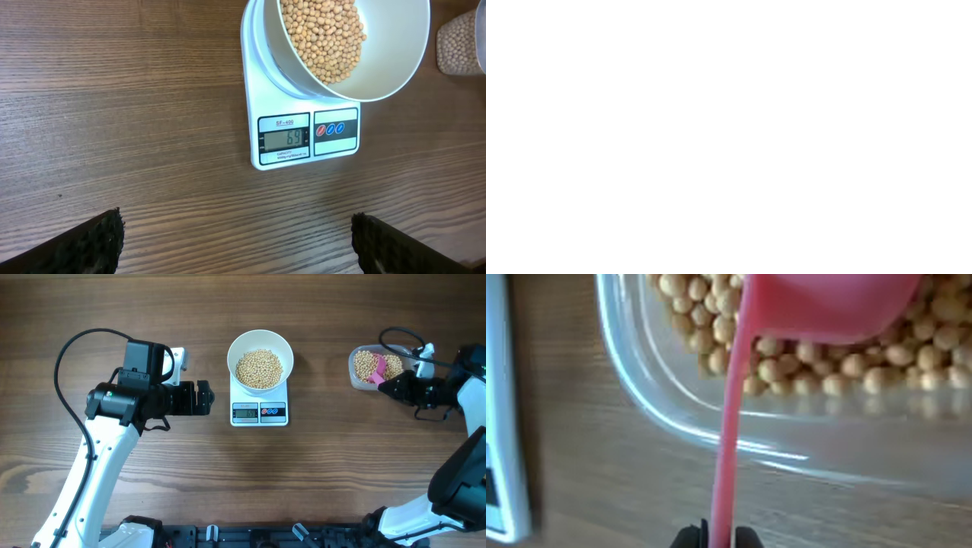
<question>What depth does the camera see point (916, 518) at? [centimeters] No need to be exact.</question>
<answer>Around 17 cm</answer>
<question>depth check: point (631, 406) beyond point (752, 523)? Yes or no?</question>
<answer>Yes</answer>
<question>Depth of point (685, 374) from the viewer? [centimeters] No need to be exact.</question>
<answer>Around 14 cm</answer>
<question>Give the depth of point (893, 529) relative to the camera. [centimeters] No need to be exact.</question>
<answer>Around 18 cm</answer>
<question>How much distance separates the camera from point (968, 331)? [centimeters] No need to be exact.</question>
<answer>Around 12 cm</answer>
